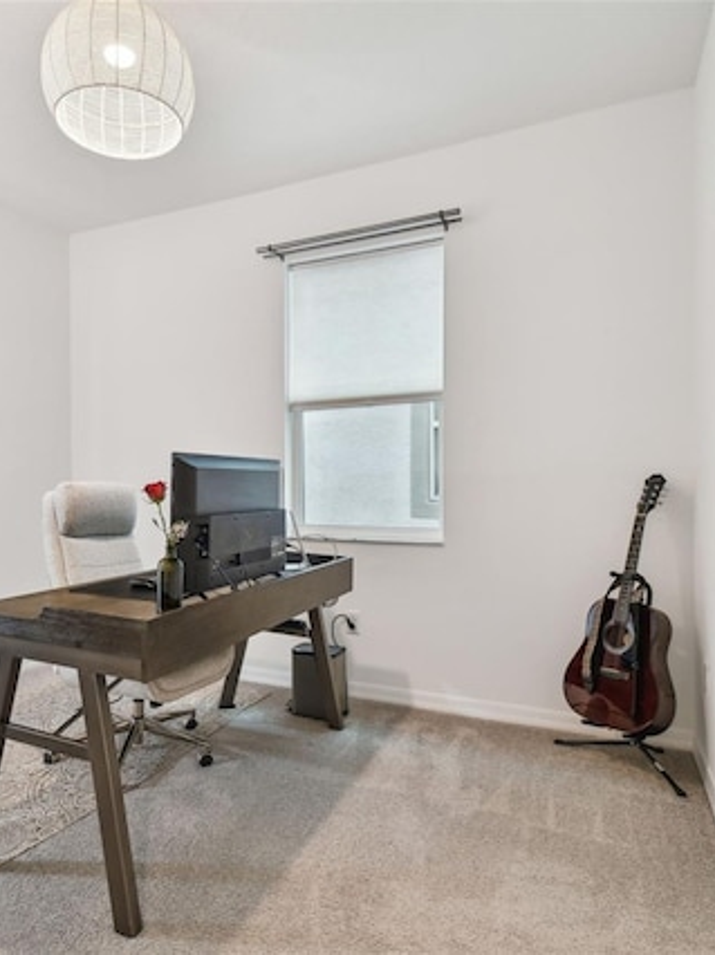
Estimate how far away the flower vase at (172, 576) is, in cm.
178.4
